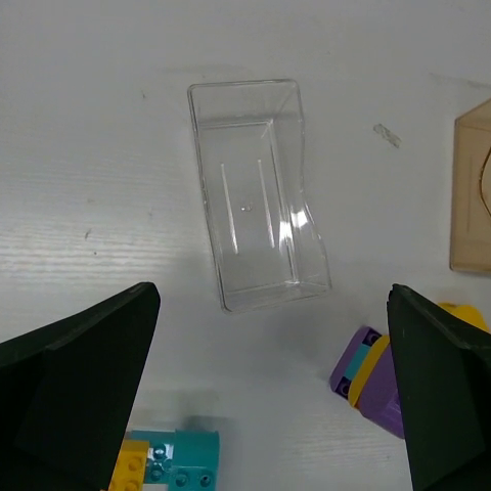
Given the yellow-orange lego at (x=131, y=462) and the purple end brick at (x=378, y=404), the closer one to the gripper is the purple end brick.
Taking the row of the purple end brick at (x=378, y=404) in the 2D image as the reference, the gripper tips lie above it.
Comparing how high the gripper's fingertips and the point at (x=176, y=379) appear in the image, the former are higher.
